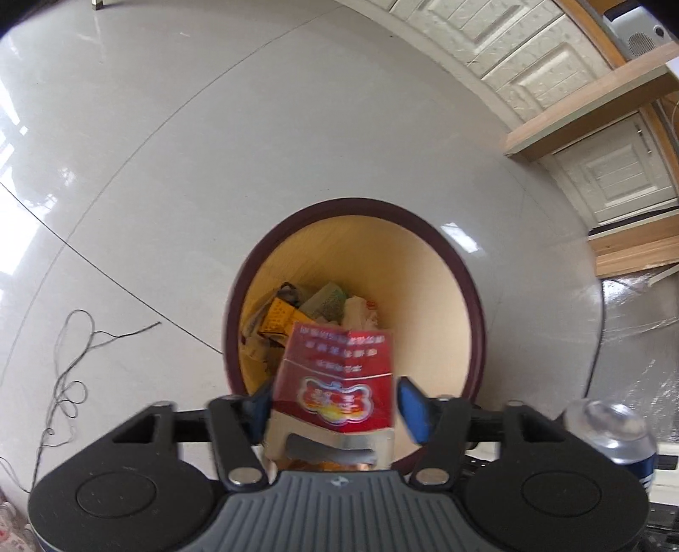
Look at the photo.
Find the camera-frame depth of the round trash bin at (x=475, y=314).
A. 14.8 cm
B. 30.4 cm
B. 30.4 cm
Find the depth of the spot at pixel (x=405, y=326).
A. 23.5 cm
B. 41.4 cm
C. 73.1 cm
B. 41.4 cm
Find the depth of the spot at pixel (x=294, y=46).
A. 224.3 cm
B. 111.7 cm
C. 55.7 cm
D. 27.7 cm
C. 55.7 cm
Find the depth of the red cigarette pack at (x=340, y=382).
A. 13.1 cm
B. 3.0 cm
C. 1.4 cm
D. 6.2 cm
A. 13.1 cm
